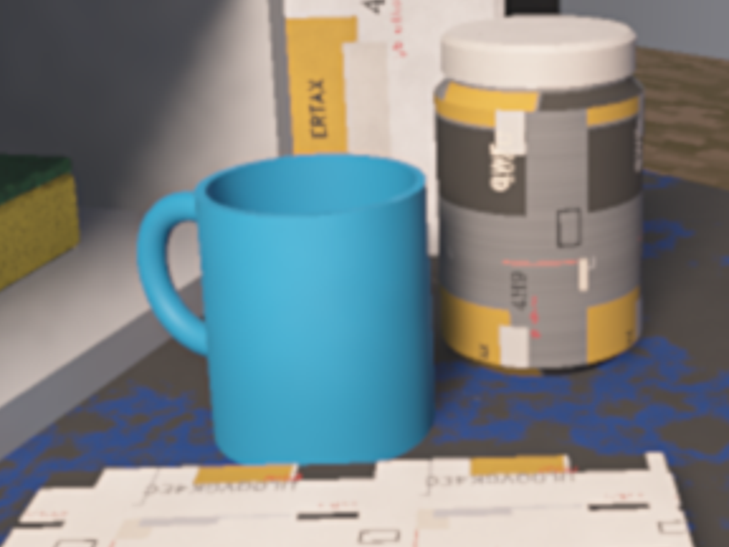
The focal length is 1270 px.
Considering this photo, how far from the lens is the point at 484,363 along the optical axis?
0.427 meters

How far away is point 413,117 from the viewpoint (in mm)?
525

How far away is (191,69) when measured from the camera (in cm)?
54.2

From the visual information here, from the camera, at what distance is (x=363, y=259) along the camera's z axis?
13.97 inches

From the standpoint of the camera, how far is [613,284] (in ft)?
1.359

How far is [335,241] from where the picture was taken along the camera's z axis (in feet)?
1.150

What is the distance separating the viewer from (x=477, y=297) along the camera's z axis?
1.375 ft

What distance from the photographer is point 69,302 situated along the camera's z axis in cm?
47.3
